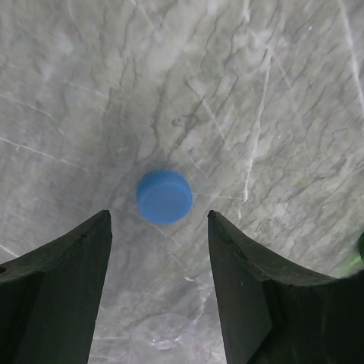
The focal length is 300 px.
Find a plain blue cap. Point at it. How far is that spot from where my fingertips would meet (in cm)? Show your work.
Where the fingertips would meet: at (158, 217), depth ≈ 14.9 cm
Plain blue cap: at (163, 195), depth ≈ 16.9 cm
Ahead = object depth − fingertip depth = 16.9 − 14.9 = 2.0 cm
Right of the fingertips ≈ 0.2 cm
Down from the fingertips ≈ -1.0 cm
Distance = √(ahead² + right² + down²) = √(2.0² + 0.2² + (-1.0)²) = 2.2 cm
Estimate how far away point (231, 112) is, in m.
0.157
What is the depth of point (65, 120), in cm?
14.8
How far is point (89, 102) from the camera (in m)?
0.145
